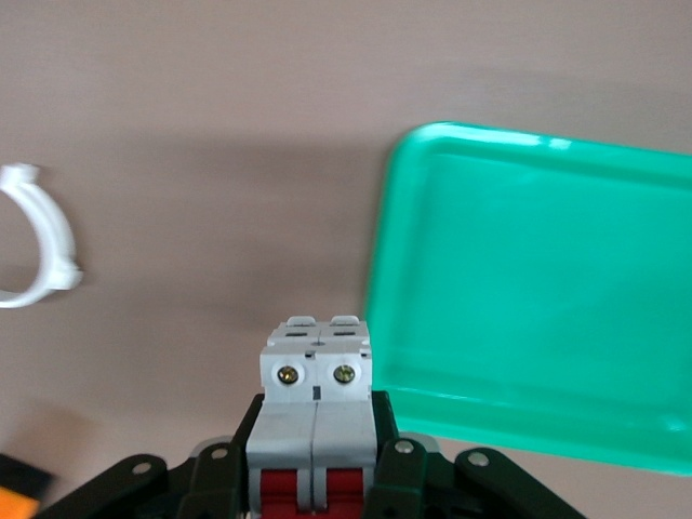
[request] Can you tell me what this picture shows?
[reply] A robot gripper holds a light-grey circuit breaker with red parts above a beige surface, beside a shiny green tray and a curved white piece.
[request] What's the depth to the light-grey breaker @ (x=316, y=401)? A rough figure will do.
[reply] 5 in
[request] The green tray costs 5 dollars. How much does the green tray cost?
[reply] 5 dollars
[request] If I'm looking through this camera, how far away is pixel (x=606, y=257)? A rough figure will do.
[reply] 13 in
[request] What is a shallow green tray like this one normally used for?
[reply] Holding or carrying items
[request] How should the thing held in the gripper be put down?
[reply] Lower it gently before releasing
